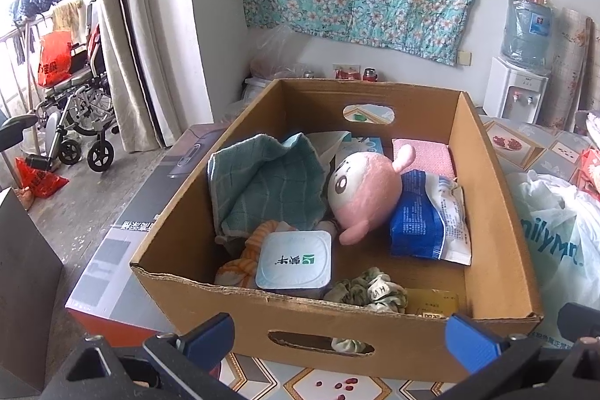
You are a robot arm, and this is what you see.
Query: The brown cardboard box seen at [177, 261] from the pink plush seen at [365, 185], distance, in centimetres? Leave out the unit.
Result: 19.9
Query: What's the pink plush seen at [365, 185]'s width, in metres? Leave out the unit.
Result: 0.078
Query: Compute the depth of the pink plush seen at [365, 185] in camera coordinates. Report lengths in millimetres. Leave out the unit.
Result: 339
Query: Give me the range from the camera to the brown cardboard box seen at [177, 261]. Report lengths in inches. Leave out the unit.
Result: 10.1
